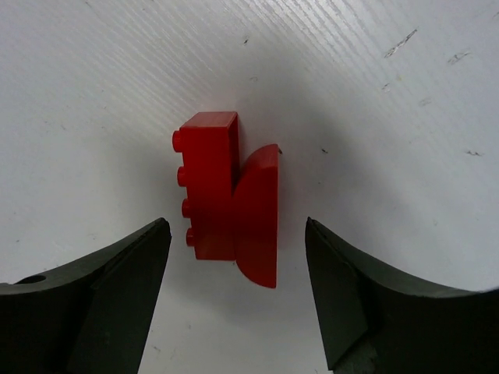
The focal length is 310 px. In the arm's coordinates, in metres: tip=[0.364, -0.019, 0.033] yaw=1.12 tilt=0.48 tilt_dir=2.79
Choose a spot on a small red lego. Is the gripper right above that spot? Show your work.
Small red lego: at (231, 210)
Going straight down, the gripper lands at: (236, 225)
Error right in the image ≈ -0.001 m
Error up in the image ≈ 0.015 m
Image right, in the arm's axes = (cos(yaw), sin(yaw)) = (cos(1.12), sin(1.12)) = (0.436, 0.900)
Image up, in the arm's axes = (-sin(yaw), cos(yaw)) = (-0.900, 0.436)
Move = error right × image right + error up × image up = -0.001 × (0.436, 0.900) + 0.015 × (-0.900, 0.436) = (-0.014, 0.006) m
Target = tip + move = (0.364, -0.019) + (-0.014, 0.006) = (0.350, -0.013) m
Length of the move = √((-0.014)² + 0.006²) = 0.015 m
Lined up (within 0.02 m)? 0.015 < 0.02, so yes
